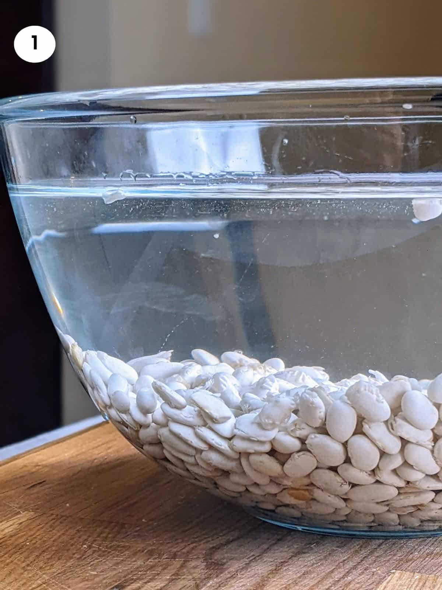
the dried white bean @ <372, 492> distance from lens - 19.4 inches
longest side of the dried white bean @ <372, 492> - 0.8 inches
